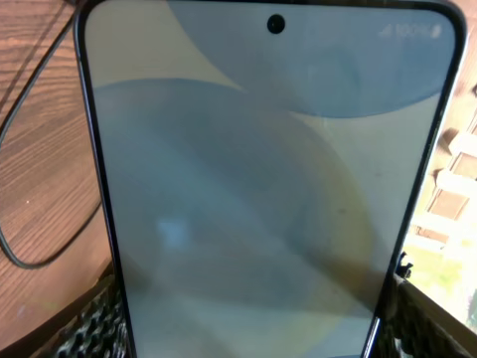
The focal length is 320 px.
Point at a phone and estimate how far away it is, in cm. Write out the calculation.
Position in the image: (266, 102)
Edges: (99, 179), (421, 179)
Apparent span = 421 − 99 = 322 px
Physical span ≈ 7.8 cm
Distance = focal length × physical span ÷ apparent span = 320 × 7.8 ÷ 322 = 7.8 cm
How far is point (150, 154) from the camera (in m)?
0.076
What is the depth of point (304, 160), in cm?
7.6
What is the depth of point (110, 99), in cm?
7.1
